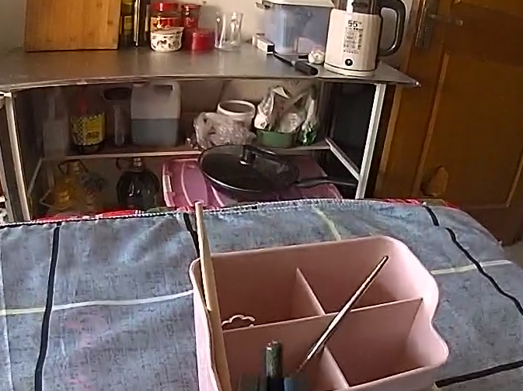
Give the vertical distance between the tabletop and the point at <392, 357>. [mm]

It's 70 millimetres up.

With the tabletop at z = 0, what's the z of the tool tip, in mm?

The drop is 207 millimetres.

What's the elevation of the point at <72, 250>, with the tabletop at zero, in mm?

Its height is 0 millimetres.

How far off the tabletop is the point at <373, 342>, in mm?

It's 88 millimetres up.

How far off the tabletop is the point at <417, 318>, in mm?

Its height is 103 millimetres.

